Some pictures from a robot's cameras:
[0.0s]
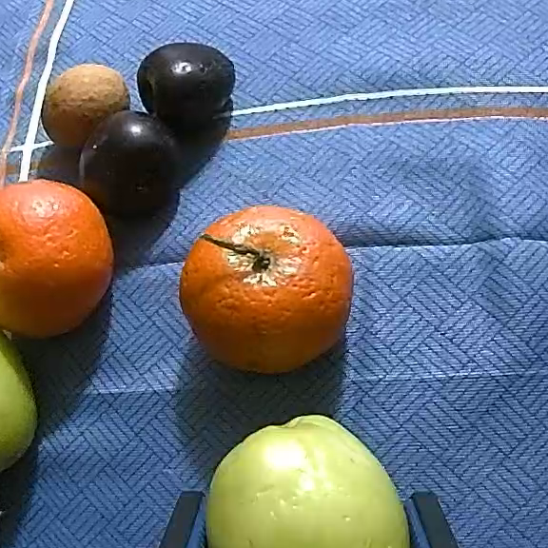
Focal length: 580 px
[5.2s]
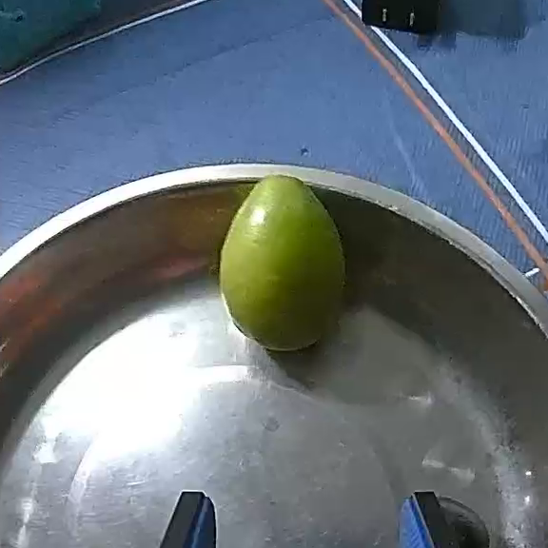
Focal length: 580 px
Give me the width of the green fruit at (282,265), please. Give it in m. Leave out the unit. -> 0.037
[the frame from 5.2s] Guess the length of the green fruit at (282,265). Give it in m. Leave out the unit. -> 0.053
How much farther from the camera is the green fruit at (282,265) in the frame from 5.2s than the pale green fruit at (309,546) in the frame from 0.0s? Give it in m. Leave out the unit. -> 0.064
